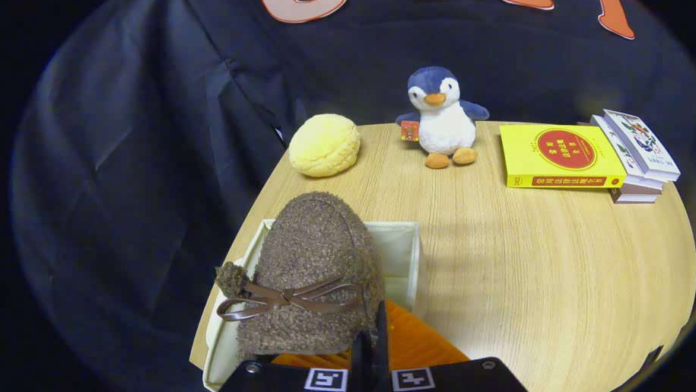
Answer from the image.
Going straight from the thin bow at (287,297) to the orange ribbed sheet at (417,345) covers 69mm.
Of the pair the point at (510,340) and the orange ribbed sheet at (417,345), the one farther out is the point at (510,340).
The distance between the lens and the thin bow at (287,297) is 117mm.
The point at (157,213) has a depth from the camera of 666mm.
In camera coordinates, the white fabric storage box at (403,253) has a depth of 271mm.
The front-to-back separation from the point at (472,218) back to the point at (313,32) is 208mm.
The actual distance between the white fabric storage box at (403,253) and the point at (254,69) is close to 948mm.
